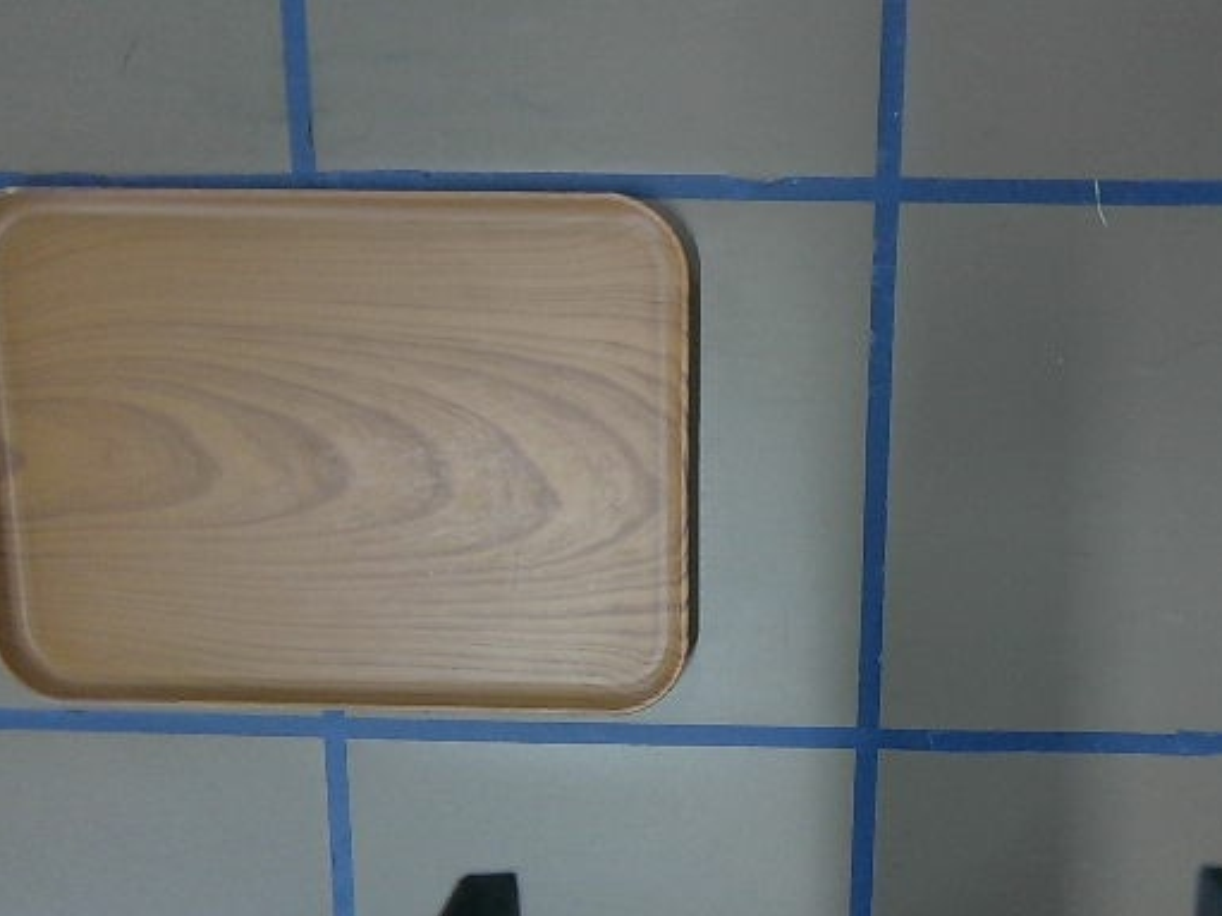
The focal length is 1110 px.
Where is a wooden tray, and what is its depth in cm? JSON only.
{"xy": [335, 446], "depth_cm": 47.9}
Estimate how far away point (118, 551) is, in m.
0.489
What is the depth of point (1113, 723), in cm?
49.6
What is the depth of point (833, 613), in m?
0.490
